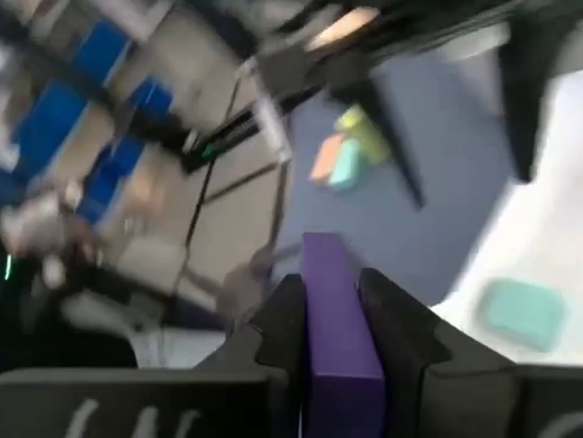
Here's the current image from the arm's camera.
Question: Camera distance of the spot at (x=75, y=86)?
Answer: 0.594 metres.

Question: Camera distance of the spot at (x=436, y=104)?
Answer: 0.401 metres.

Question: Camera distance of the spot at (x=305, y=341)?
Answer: 0.076 metres.

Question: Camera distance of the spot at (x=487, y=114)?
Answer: 0.351 metres.

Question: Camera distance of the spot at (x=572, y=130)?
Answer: 0.243 metres.

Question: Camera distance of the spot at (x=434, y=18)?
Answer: 0.181 metres.

